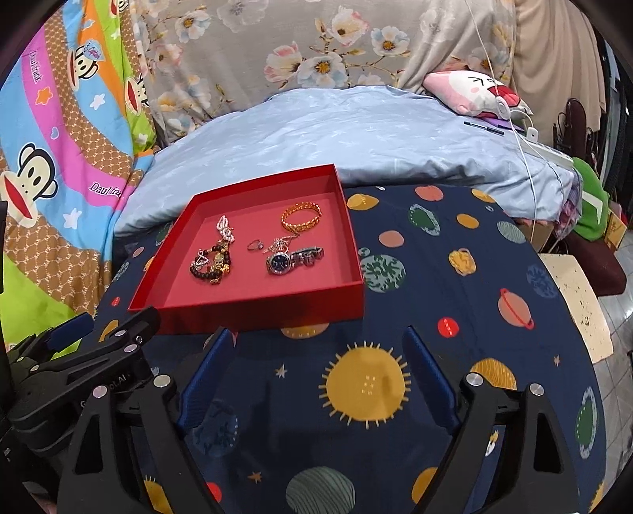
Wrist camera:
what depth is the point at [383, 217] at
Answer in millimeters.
It's about 314 millimeters away.
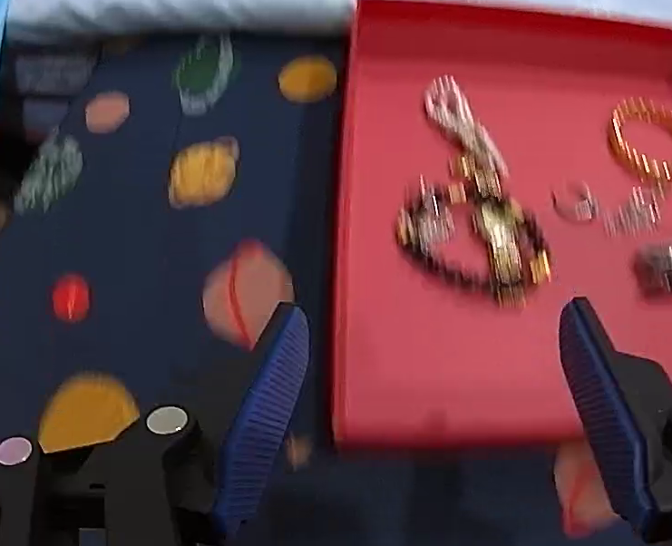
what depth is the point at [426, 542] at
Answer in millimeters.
It's about 192 millimeters away.
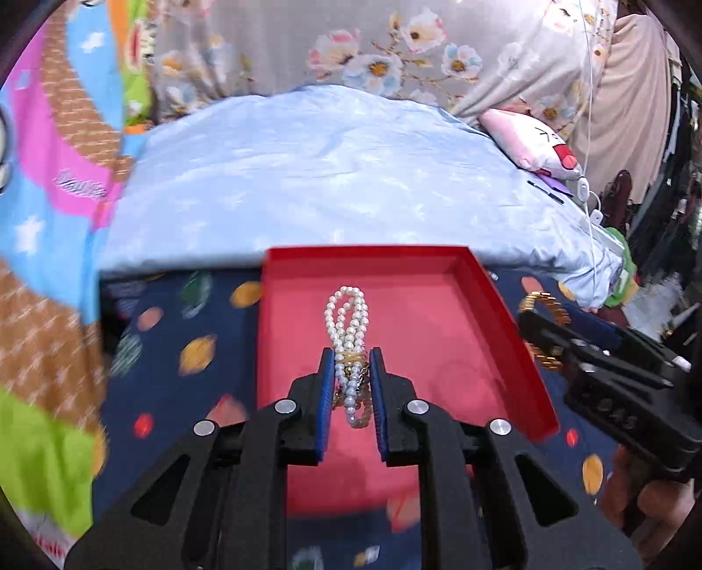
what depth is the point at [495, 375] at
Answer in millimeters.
It's about 250 millimeters away.
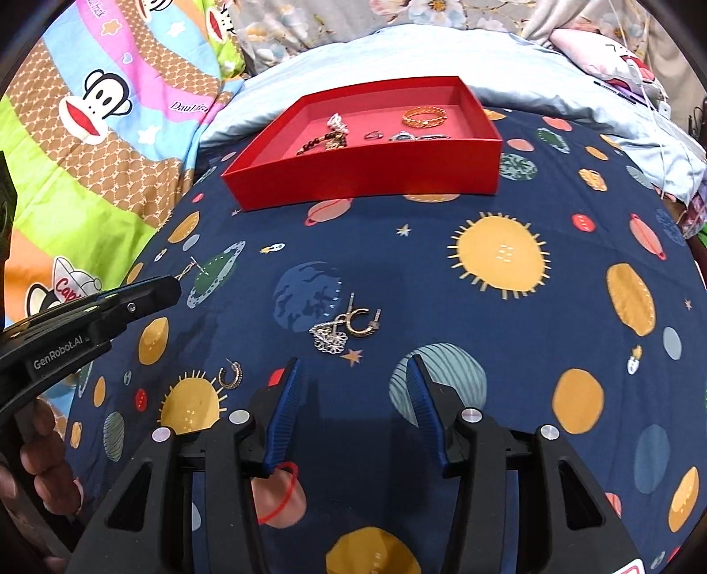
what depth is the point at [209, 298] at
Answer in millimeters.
It's about 204 millimeters away.
